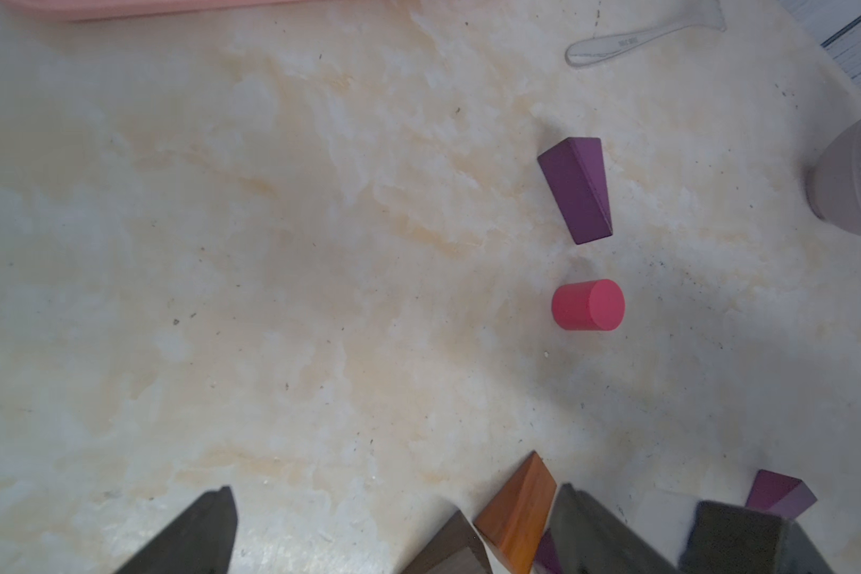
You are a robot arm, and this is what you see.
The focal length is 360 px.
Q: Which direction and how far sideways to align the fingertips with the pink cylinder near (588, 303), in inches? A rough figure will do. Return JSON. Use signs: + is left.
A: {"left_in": -5}
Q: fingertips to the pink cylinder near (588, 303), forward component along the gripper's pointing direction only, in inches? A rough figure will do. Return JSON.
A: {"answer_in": 5}
